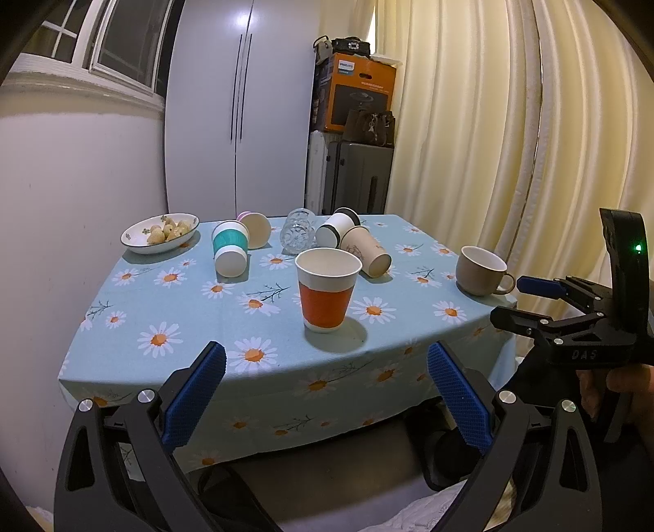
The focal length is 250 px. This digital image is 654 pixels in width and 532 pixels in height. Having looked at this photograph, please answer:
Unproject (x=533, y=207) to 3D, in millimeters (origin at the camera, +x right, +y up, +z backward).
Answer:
(786, 255, -707)

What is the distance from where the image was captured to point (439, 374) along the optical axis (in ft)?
0.31

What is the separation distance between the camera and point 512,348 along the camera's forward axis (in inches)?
16.24

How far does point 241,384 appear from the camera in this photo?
25.0 centimetres

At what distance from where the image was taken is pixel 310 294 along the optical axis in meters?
0.29

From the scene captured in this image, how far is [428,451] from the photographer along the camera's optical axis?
472mm

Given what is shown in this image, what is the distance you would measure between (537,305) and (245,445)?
3.276ft

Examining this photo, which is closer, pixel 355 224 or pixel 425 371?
pixel 425 371

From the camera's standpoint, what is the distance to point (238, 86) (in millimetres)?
1241

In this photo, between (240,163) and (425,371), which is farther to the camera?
(240,163)

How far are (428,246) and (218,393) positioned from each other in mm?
568

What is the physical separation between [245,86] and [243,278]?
5.080 feet

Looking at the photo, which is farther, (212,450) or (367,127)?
(367,127)

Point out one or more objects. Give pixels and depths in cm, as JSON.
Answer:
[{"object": "worktop", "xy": [196, 311], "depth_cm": 32.8}]

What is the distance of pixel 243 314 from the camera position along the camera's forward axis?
336 mm

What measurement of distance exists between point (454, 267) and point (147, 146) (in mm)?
1594

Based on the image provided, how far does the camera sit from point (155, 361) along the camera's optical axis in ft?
0.78

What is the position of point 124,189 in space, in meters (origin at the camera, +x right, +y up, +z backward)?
(-0.937, 0.387, -0.832)
